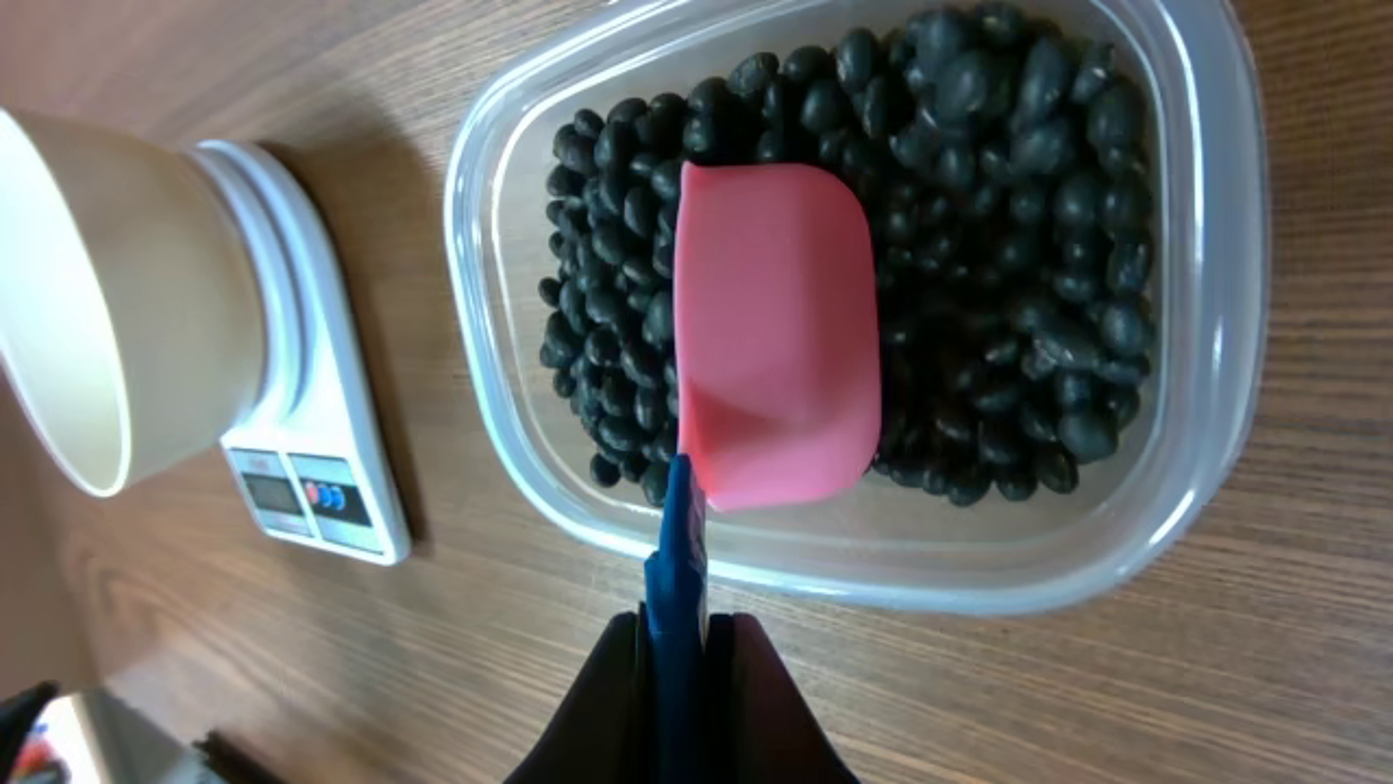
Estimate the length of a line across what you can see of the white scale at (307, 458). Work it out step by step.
Real span ≈ 21.8 cm
Edge pixels: (224, 141), (331, 552)
Apparent span = sqrt((331 - 224)^2 + (552 - 141)^2) = 425 px
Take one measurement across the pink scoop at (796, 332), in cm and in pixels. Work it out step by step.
Real span ≈ 3.8 cm
Edge pixels: (675, 338), (875, 329)
Apparent span = sqrt((875 - 675)^2 + (338 - 329)^2) = 200 px
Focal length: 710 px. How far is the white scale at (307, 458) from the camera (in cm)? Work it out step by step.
Depth = focal length * real span / apparent span = 710 * 21.8 / 425 = 36.4 cm
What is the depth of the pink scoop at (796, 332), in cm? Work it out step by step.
Depth = focal length * real span / apparent span = 710 * 3.8 / 200 = 13.5 cm
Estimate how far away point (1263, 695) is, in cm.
16.5
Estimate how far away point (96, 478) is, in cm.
32.8
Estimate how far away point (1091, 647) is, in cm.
18.5
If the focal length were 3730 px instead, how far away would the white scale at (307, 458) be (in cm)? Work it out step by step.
Depth = focal length * real span / apparent span = 3730 * 21.8 / 425 = 191.3 cm
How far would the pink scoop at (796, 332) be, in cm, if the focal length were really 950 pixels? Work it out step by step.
Depth = focal length * real span / apparent span = 950 * 3.8 / 200 = 18.1 cm
